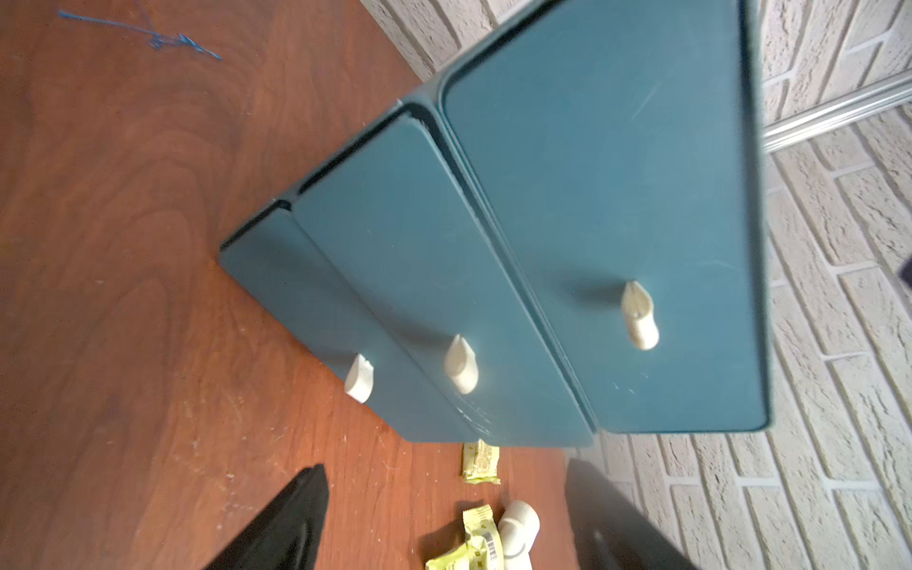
Q1. How far is the drawer seen at (384,214) from the fingertips, broken down into sideways, up-down and forward-back? Report lengths in inches.
A1. left by 1.0 inches, up by 2.3 inches, forward by 2.3 inches

